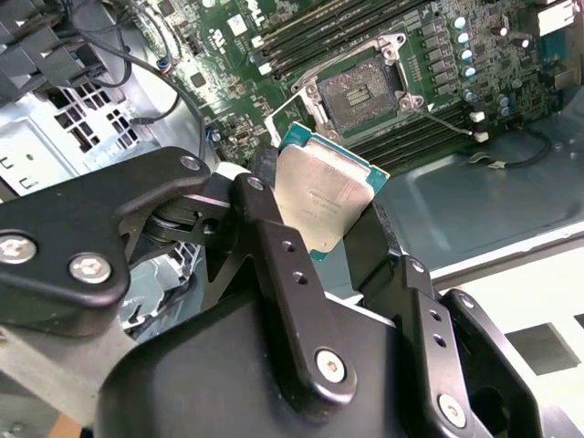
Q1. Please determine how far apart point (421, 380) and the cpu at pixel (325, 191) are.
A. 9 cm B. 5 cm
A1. A.

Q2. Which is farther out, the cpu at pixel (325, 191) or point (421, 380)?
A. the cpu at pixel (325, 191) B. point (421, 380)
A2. A.

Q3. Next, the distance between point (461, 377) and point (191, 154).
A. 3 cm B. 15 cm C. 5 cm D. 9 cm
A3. D.

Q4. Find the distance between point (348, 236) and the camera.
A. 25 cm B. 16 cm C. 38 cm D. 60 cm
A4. B.

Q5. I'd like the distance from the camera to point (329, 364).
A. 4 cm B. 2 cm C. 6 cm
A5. C.

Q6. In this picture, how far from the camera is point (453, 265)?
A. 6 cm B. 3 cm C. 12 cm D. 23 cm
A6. D.

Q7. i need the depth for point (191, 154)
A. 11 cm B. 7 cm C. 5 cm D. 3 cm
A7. A.

